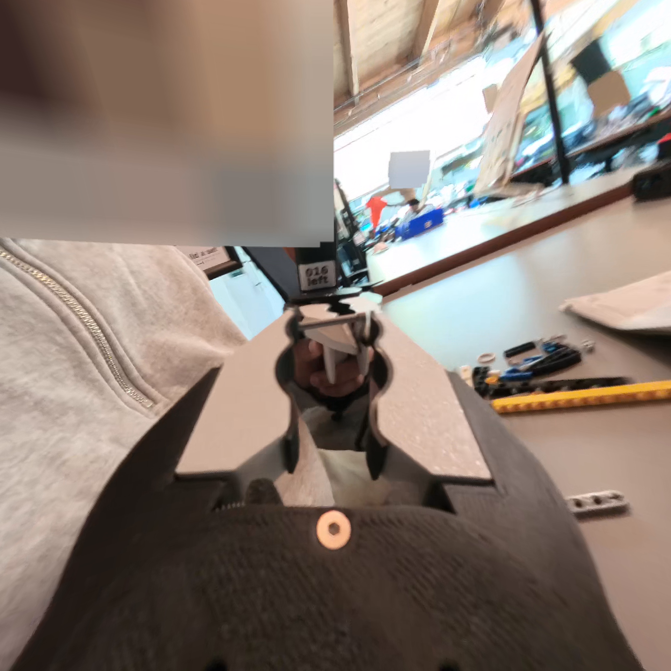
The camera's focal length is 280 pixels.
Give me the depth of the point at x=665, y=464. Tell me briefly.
The point at x=665, y=464 is at a depth of 5.5 in.

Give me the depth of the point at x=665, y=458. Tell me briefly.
The point at x=665, y=458 is at a depth of 5.6 in.

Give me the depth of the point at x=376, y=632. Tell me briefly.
The point at x=376, y=632 is at a depth of 1.6 in.

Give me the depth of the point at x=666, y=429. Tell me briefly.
The point at x=666, y=429 is at a depth of 6.1 in.

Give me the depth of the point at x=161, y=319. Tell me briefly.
The point at x=161, y=319 is at a depth of 8.8 in.

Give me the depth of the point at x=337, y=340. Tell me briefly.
The point at x=337, y=340 is at a depth of 7.0 in.

